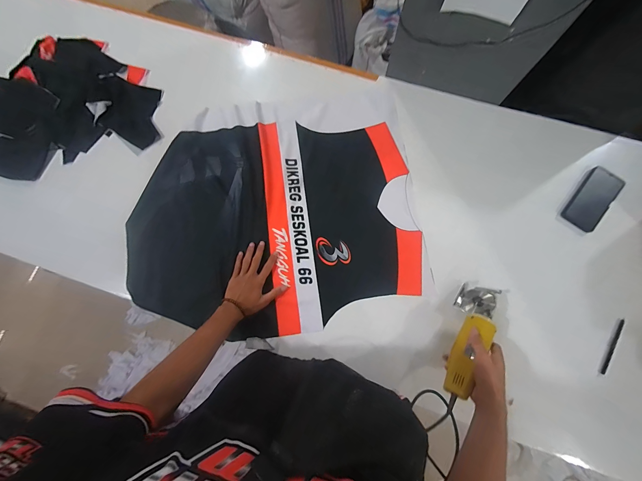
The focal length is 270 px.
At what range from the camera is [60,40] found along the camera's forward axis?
2.420 feet

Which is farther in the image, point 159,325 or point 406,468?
point 159,325

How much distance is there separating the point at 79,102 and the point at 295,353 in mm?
871

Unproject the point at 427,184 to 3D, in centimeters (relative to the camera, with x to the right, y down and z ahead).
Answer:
(27.4, -14.5, 71.0)

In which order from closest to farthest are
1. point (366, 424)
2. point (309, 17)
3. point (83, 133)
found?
1. point (366, 424)
2. point (83, 133)
3. point (309, 17)

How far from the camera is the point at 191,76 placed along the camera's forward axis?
973 millimetres

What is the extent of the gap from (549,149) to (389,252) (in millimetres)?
439

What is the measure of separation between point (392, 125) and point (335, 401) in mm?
671

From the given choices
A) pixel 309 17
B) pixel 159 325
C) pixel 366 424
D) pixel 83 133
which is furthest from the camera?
pixel 159 325

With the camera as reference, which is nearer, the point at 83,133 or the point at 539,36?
the point at 539,36

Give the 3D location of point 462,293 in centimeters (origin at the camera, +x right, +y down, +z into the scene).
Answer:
(33.6, 12.6, 65.2)

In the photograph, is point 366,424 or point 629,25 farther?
point 629,25

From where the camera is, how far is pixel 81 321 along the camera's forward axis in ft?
5.13

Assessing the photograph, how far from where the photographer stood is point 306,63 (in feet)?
2.54

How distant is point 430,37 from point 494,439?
31.78 inches

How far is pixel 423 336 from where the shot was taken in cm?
64.1

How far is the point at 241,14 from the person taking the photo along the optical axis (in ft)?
4.31

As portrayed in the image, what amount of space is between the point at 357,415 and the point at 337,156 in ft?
1.95

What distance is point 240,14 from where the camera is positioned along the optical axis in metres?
1.31

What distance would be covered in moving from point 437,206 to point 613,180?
434 millimetres

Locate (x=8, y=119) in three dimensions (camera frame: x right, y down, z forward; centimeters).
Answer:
(-83.9, -32.4, 73.8)

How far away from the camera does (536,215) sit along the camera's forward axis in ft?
2.25

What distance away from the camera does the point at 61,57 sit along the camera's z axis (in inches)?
29.01
